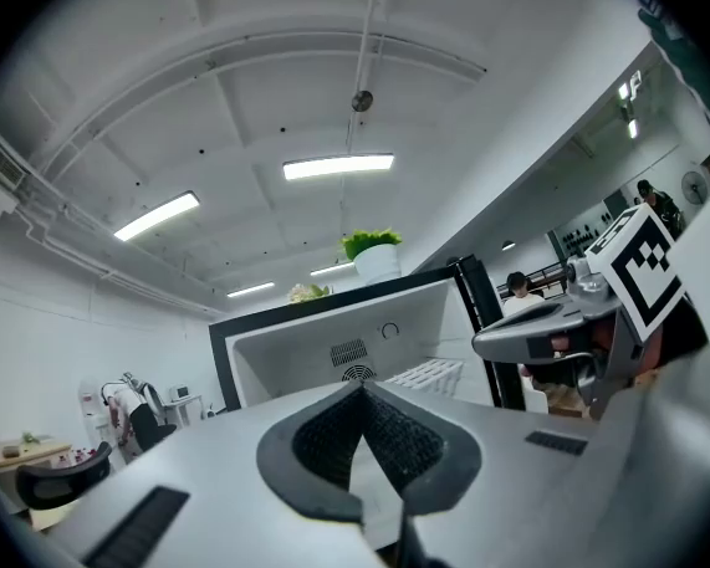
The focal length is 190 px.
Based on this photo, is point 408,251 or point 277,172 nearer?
point 277,172

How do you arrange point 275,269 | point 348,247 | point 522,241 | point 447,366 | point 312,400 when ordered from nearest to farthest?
point 312,400, point 447,366, point 348,247, point 522,241, point 275,269

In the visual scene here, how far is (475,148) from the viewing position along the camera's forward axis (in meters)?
2.010

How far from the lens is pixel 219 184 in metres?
2.235

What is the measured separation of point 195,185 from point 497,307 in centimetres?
341.2

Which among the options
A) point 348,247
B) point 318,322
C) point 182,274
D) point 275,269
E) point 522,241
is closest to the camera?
point 318,322

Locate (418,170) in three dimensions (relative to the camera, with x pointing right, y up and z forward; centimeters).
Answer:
(118.9, 214.7, 314.4)

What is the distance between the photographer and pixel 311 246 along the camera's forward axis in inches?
193.23

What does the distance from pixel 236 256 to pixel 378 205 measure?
3578 mm

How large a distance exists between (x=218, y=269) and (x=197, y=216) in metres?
2.106

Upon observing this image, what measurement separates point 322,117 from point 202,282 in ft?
13.878

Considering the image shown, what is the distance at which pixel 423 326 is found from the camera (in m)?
0.411

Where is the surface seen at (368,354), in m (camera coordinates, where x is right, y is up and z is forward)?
(0.034, -0.175, 0.443)

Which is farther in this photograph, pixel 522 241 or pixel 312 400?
pixel 522 241

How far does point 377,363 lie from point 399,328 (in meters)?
0.108

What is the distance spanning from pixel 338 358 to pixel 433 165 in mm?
3683

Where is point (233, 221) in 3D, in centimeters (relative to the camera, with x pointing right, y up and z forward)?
(-226.9, 117.3, 306.5)

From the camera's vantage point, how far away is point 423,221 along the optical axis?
145.65 inches

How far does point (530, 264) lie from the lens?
140.13 inches

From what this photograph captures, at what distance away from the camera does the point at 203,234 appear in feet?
9.821

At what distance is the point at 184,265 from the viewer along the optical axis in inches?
132.93

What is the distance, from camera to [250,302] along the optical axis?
489.6cm

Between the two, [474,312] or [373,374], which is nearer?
[474,312]
